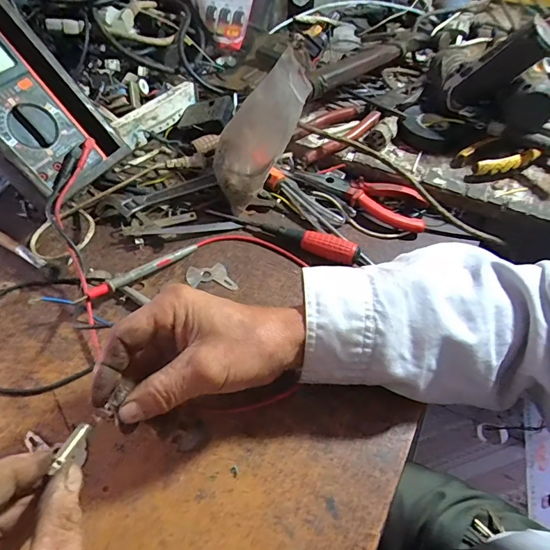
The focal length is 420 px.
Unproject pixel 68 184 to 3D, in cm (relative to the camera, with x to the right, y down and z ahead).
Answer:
(-20.5, -9.0, 41.7)

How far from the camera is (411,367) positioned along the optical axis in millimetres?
304

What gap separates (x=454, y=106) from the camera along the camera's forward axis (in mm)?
506

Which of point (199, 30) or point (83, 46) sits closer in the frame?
point (83, 46)

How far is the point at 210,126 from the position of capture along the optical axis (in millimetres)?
510

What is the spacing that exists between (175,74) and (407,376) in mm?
475

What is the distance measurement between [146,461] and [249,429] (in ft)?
0.254

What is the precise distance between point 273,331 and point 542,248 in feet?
1.087

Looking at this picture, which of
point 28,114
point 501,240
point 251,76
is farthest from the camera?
point 251,76

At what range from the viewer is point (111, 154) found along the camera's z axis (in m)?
0.461

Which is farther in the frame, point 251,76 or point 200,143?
point 251,76

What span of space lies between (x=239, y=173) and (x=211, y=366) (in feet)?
0.788

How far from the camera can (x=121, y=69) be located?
1.918ft

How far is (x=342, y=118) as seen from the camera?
1.734 ft

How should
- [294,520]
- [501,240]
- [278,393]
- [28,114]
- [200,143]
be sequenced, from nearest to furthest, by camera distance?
[294,520] < [278,393] < [28,114] < [501,240] < [200,143]

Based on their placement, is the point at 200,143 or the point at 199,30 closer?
the point at 200,143

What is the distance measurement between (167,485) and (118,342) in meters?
0.111

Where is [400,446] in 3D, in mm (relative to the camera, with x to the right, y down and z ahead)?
(95, 129, 316)

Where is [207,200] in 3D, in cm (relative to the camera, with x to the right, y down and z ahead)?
(-7.4, -8.2, 46.0)

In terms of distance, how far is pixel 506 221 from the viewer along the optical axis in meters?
0.449

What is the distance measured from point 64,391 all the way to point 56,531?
0.145 meters

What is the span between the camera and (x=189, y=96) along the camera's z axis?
0.551 m

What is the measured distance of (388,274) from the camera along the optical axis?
1.050 ft
